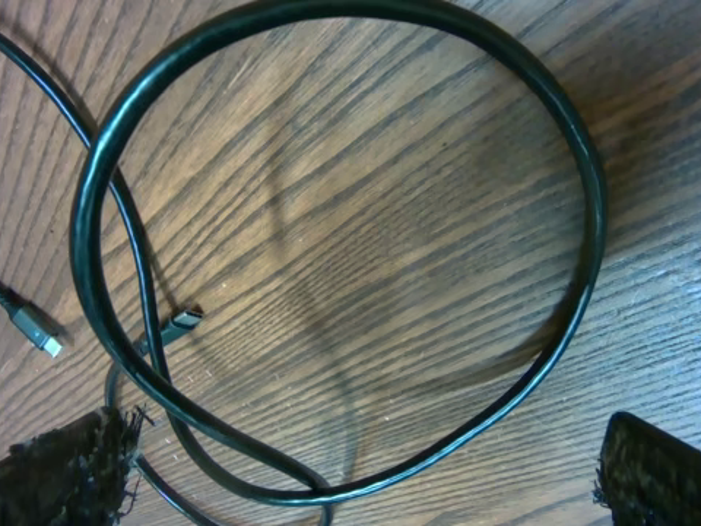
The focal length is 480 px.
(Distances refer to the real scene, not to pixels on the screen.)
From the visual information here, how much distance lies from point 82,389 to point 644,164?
0.883 ft

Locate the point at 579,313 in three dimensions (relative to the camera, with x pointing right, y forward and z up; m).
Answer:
(0.061, 0.123, -0.013)

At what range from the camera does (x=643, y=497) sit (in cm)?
8.0

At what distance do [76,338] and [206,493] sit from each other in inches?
4.00

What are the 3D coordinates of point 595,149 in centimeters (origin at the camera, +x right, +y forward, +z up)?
(5.6, 10.5, 2.6)

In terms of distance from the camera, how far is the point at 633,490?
0.083 meters

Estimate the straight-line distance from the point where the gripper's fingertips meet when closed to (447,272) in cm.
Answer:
5.8

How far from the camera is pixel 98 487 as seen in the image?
8.4cm

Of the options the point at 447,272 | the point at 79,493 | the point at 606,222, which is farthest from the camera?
the point at 447,272

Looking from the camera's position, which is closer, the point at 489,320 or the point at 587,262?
the point at 587,262

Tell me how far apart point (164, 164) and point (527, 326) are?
12.9 centimetres

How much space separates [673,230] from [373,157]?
7.7 centimetres

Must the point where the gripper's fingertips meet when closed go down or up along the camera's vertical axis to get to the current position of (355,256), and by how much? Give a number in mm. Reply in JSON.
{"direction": "up", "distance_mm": 36}

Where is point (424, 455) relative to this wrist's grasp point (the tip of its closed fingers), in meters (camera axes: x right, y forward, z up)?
(0.020, 0.059, -0.028)

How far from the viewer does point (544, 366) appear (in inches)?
5.21

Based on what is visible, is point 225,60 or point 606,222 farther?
point 225,60

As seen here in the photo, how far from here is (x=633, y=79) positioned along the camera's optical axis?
0.323 ft

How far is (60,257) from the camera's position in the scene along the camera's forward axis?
0.211m

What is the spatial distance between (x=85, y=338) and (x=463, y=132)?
0.666ft

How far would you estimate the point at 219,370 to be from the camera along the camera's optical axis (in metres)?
0.199

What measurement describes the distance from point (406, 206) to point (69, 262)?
0.162m

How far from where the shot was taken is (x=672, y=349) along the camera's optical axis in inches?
4.69

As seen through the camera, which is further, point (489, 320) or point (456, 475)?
point (456, 475)

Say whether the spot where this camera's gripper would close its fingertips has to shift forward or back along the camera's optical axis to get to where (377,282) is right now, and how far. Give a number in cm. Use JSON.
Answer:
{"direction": "forward", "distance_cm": 5.4}

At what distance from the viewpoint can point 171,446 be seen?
24.2 cm

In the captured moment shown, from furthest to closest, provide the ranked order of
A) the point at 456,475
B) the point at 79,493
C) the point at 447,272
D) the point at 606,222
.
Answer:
the point at 456,475
the point at 447,272
the point at 606,222
the point at 79,493

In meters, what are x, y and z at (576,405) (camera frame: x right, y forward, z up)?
(0.068, 0.138, -0.043)
